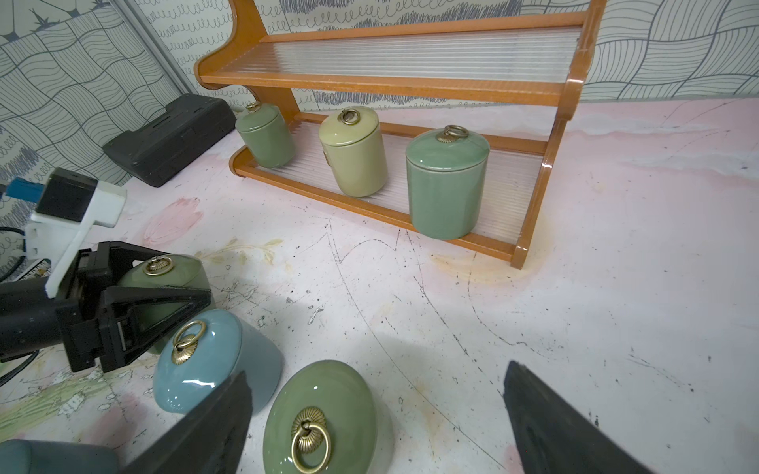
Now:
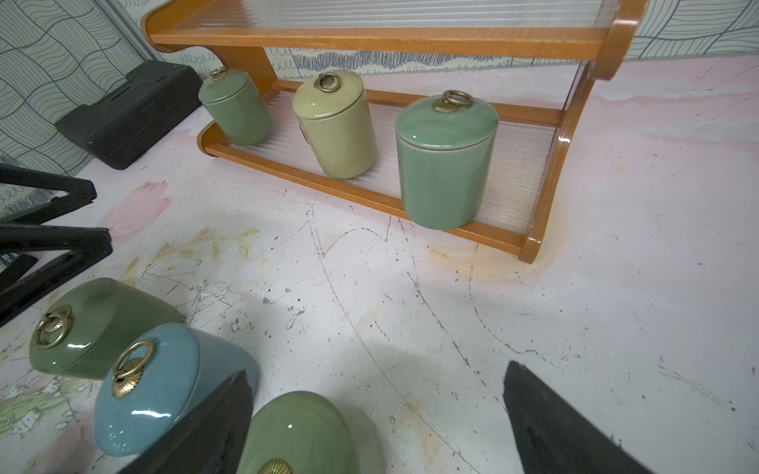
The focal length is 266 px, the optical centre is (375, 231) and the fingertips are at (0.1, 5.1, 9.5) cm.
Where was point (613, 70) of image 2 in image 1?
[571, 114]
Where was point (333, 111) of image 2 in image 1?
[352, 140]
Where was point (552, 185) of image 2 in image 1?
[537, 203]
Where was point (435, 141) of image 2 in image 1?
[438, 164]
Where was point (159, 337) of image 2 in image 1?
[209, 319]
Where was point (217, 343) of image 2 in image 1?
[252, 330]
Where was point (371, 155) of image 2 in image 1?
[382, 177]
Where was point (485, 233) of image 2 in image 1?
[481, 242]
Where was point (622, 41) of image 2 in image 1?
[574, 94]
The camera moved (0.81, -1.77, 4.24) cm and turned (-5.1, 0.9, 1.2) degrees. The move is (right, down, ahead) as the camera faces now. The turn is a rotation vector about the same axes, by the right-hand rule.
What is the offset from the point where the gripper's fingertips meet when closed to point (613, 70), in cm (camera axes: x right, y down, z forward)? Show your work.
In image 1: (571, 114)
Lens distortion: small
Corrected for the turn = (571, 114) rotated by (5.1, -0.9, -1.2) degrees = (570, 82)
Disparity in x = 570 - 613 = -43 px
Pixels from centre = 570 - 375 = 195 px
Depth = (focal length * move right - pixels from centre * move ahead) / disparity = (266 * 0.81 - 195 * 4.24) / (-43) = (215.46 - 826.8) / (-43) = -611.34 / (-43) = 14.2 cm
Right of the camera: about 12.8 cm
Down from the camera: about -8.0 cm
From the fingertips = (right, down, depth) - fingertips = (12.8, -8.0, 14.2) - (0.1, 5.1, 9.5) = (12.7, -13.1, 4.7) cm
Is that point where the fingertips would close? no
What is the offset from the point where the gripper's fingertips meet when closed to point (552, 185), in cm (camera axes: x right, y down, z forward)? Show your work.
In image 1: (537, 203)
Lens distortion: small, but non-square pixels can throw off triangulation
Estimated depth: about 23.5 cm
Right of the camera: about 15.7 cm
Down from the camera: about -3.9 cm
From the fingertips = (right, down, depth) - fingertips = (15.7, -3.9, 23.5) - (0.1, 5.1, 9.5) = (15.6, -9.0, 14.0) cm
Is that point where the fingertips would close? no
